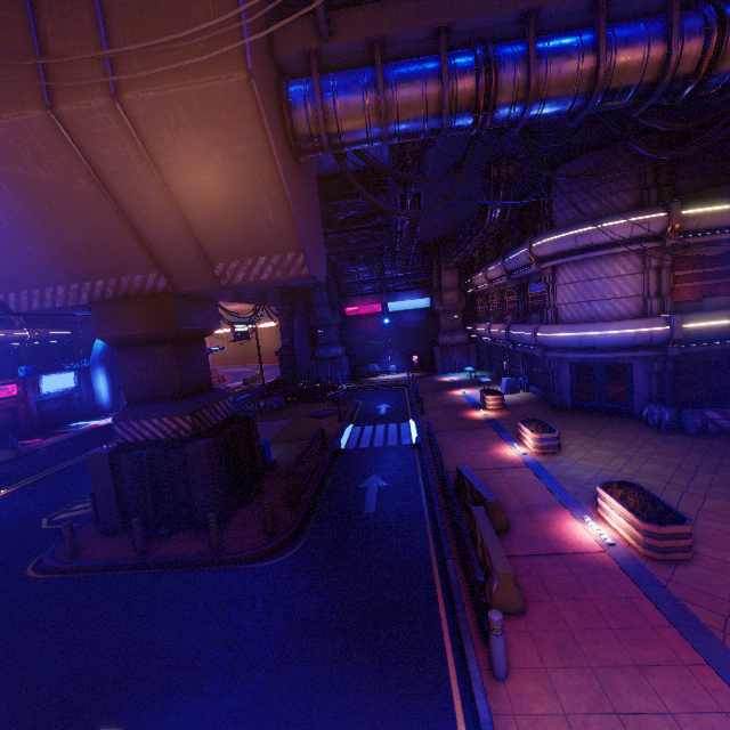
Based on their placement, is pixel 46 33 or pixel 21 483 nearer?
pixel 46 33

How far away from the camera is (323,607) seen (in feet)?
26.0

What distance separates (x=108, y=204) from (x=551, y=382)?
2106cm

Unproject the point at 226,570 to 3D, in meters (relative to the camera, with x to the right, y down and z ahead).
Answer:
(-3.63, 5.39, 9.55)

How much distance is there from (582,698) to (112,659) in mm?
8418

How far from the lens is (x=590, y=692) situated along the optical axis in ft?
17.8

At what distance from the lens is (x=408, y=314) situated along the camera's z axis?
40031 millimetres

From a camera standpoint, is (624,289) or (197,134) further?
(624,289)

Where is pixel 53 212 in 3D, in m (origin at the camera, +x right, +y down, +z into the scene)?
(-7.87, -3.84, 9.20)

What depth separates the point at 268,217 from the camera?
30.9ft

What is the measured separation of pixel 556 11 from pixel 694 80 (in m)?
3.67

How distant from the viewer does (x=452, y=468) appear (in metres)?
13.9

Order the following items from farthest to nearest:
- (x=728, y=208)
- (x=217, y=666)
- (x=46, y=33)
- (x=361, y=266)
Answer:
(x=361, y=266), (x=728, y=208), (x=46, y=33), (x=217, y=666)

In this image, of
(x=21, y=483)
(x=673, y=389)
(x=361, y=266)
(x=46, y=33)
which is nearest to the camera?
(x=46, y=33)

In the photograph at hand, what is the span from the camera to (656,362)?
16.5 meters

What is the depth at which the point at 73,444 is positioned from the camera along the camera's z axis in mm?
25281

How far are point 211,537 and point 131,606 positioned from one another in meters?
2.15

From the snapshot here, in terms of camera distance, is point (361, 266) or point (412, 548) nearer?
point (412, 548)

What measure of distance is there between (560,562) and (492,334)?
75.0 feet

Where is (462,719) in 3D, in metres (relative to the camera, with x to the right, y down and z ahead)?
(1.45, 5.28, 5.45)

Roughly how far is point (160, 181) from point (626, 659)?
515 inches

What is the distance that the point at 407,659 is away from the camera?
6.49 meters

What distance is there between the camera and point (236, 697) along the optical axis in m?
6.16
